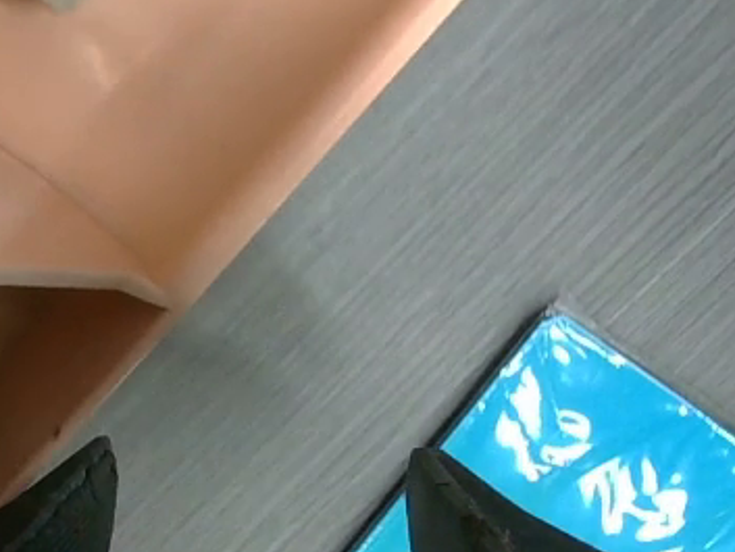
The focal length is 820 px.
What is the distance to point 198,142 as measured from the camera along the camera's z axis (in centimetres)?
13.5

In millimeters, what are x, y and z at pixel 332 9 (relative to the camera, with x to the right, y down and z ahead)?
(-6, -43, 137)

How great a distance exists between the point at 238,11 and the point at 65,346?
0.06 m

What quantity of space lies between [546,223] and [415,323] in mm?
36

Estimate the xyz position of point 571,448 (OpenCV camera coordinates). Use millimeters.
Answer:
(54, 46, 218)

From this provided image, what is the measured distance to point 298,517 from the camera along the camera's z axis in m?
0.19

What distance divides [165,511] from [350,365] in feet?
0.17

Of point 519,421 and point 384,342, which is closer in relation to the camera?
point 384,342

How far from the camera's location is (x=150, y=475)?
16.8cm

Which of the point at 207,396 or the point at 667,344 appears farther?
the point at 667,344

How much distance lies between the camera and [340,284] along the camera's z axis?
6.62 inches

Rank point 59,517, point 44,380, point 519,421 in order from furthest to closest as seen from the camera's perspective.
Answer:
point 519,421, point 44,380, point 59,517

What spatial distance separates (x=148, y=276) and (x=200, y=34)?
3.9 centimetres

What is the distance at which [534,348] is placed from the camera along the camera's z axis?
0.20 meters

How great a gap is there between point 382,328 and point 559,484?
3.12 inches

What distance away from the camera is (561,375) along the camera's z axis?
20.4 centimetres

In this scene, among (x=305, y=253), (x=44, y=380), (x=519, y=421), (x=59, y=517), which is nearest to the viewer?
(x=59, y=517)

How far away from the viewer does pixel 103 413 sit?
156 mm

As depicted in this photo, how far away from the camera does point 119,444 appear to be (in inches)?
6.34

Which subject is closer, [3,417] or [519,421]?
[3,417]

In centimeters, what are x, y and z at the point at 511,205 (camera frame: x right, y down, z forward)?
(3.0, -1.5, 17.9)

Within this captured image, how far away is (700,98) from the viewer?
0.19 metres

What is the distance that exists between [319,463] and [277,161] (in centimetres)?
8.0
